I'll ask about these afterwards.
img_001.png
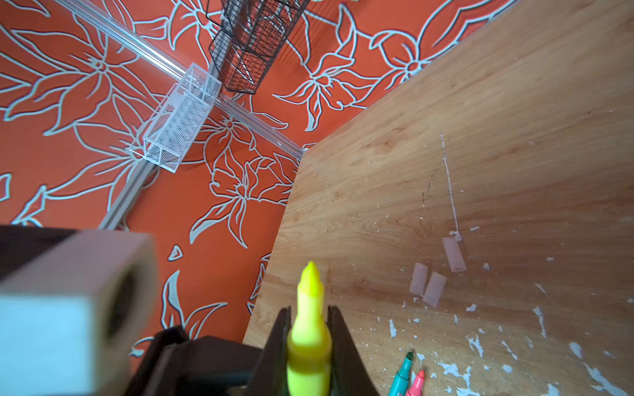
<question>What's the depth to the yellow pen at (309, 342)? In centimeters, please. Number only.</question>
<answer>7.0</answer>
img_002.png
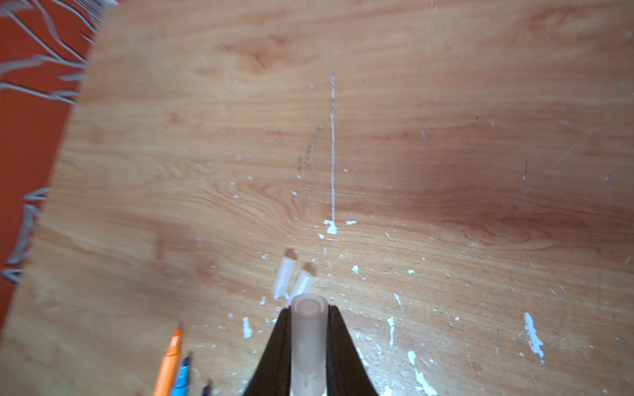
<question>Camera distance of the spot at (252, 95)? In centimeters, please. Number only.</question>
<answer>30.4</answer>
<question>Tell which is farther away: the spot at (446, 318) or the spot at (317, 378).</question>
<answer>spot at (446, 318)</answer>
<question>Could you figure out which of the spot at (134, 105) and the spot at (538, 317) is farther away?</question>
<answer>spot at (134, 105)</answer>
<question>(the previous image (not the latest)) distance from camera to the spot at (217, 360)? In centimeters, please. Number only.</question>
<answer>10.7</answer>
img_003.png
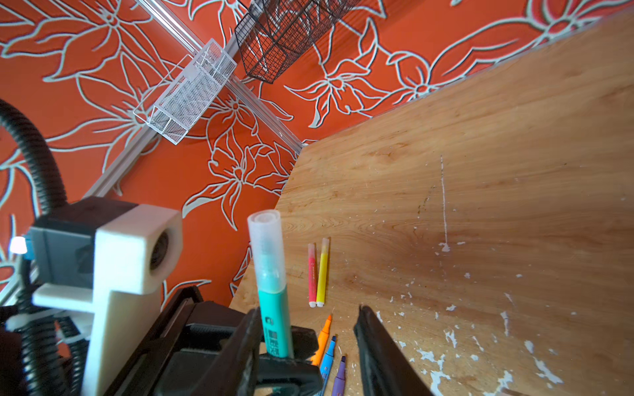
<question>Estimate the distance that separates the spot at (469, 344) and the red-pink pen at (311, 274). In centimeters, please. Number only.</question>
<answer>28.5</answer>
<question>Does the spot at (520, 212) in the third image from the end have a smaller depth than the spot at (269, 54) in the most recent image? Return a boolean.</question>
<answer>true</answer>
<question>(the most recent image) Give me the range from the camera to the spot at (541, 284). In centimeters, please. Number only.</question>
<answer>23.8</answer>
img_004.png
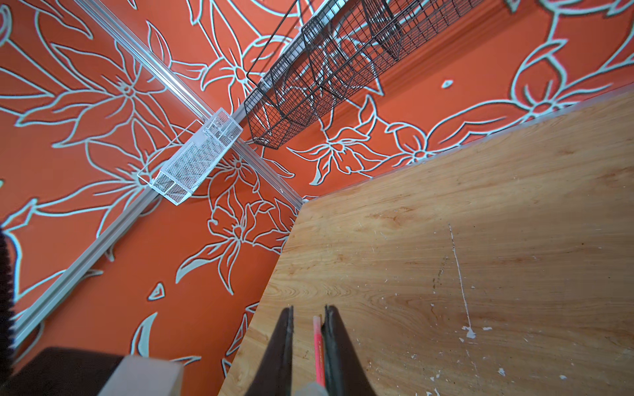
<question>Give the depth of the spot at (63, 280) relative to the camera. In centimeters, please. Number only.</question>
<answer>45.7</answer>
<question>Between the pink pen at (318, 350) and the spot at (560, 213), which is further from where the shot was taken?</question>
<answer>spot at (560, 213)</answer>
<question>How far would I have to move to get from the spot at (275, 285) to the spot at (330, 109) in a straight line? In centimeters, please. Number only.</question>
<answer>51.3</answer>
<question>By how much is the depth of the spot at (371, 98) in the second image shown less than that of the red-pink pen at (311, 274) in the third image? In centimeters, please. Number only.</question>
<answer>22.6</answer>
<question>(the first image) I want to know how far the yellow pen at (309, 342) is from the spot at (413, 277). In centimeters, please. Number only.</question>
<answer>27.3</answer>
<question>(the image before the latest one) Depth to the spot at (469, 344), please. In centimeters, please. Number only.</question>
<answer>25.2</answer>
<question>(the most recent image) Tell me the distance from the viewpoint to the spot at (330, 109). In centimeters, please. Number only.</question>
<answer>59.4</answer>
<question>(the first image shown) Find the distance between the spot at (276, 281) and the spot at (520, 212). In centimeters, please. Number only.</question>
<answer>54.2</answer>
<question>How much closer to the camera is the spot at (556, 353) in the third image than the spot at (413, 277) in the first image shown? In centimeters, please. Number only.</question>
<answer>8.9</answer>
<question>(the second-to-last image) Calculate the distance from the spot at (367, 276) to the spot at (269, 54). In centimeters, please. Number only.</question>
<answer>59.4</answer>
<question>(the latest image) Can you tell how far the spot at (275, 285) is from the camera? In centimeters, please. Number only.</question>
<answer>68.5</answer>
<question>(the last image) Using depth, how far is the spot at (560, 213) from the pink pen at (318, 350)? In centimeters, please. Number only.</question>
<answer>42.2</answer>
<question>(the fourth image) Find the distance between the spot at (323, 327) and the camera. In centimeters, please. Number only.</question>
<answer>8.1</answer>
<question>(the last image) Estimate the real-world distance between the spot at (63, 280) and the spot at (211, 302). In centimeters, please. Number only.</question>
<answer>32.3</answer>
